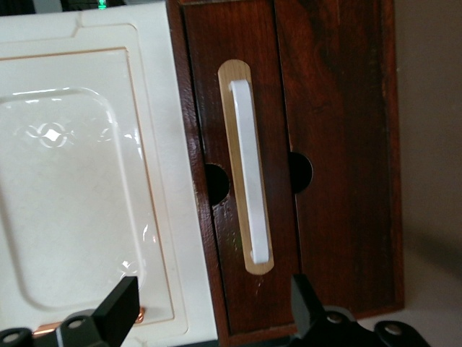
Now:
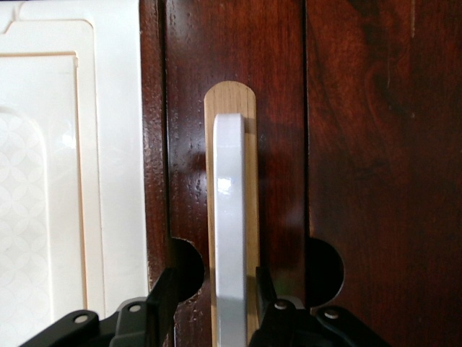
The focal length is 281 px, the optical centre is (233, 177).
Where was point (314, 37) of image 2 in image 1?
[282, 28]
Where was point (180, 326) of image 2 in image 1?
[218, 218]
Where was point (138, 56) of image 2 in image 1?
[170, 47]
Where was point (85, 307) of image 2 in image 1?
[155, 217]
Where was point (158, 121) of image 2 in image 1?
[189, 89]
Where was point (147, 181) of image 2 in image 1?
[187, 129]
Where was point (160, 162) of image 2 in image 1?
[194, 116]
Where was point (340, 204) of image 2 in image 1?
[306, 130]
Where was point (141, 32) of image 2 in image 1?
[170, 30]
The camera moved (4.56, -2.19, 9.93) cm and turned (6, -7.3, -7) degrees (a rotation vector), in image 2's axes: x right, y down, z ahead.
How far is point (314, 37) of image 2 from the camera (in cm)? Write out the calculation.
Same point in image 1: (282, 28)
Lens distortion: small
With the camera's turn undone = (282, 28) rotated by (-6, 7.3, 7) degrees = (333, 68)
Shift in y = 68 − 37 = 31 px
Pixels from centre = 68 − 177 = -109 px
Depth = (focal length × move down − pixels from centre × move ahead) / shift = (281 × (-2.19) − (-109) × 9.93) / 31 = (-615.39 − (-1082.37)) / 31 = 466.98 / 31 = 15.1 cm
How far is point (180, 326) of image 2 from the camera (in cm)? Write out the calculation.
Same point in image 1: (218, 218)
Lens distortion: small
With the camera's turn undone = (218, 218) rotated by (-6, 7.3, 7) degrees = (247, 249)
Shift in y = 249 − 326 = -77 px
Pixels from centre = 249 − 177 = 72 px
Depth = (focal length × move down − pixels from centre × move ahead) / shift = (281 × (-2.19) − 72 × 9.93) / (-77) = (-615.39 − 714.96) / (-77) = -1330.35 / (-77) = 17.3 cm
